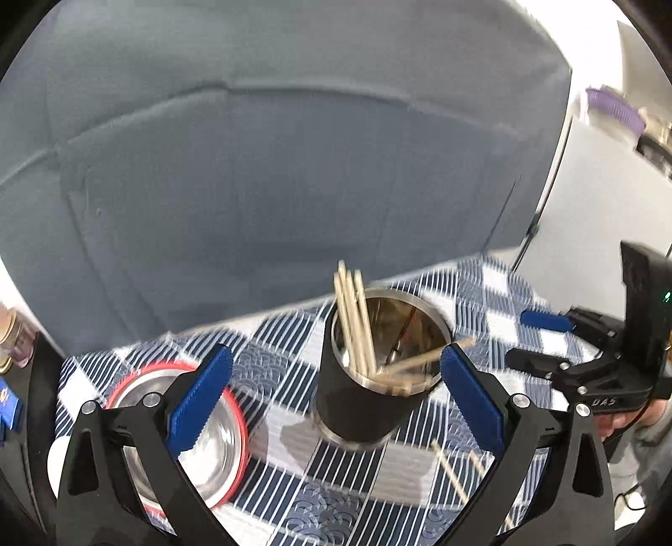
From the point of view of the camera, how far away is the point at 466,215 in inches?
17.51

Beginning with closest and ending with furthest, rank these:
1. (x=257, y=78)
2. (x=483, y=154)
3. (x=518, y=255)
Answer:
(x=257, y=78) < (x=483, y=154) < (x=518, y=255)

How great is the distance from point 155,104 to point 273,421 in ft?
1.162

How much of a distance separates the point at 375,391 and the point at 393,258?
30.0cm

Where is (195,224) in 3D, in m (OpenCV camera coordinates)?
(-0.149, -0.053, 0.246)

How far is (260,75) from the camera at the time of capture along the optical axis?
0.176m

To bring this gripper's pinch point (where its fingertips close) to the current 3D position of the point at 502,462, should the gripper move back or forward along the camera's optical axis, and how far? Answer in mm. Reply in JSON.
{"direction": "back", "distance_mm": 90}

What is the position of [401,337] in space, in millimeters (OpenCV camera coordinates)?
(68, 65, 254)

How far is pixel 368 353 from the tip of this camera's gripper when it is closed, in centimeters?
8.2

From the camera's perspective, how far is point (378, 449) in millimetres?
251

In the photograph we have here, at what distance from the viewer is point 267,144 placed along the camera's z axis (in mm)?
225

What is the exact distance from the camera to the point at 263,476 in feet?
0.691

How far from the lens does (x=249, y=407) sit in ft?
0.899

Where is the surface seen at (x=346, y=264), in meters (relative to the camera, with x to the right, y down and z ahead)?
(0.017, -0.015, 0.389)

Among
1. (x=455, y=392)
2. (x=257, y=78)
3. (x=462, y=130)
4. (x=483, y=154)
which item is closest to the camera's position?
(x=455, y=392)

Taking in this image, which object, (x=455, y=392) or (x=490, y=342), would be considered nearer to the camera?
(x=455, y=392)

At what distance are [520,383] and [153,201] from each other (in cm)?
56.4

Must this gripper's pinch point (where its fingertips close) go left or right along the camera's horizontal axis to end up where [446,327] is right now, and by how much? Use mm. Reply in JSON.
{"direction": "right", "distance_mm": 95}

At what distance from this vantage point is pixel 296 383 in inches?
12.20

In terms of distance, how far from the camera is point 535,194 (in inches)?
20.78

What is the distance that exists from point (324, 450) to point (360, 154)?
1.127ft

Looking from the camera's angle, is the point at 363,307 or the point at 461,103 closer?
the point at 363,307

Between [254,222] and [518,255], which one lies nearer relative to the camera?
[254,222]

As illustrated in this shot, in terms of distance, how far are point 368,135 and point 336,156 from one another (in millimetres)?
45

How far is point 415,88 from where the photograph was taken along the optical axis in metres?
0.241

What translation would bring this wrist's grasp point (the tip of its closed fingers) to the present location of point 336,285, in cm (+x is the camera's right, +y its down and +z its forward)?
(0.2, -2.6, 7.2)

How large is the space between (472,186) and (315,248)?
0.996 feet
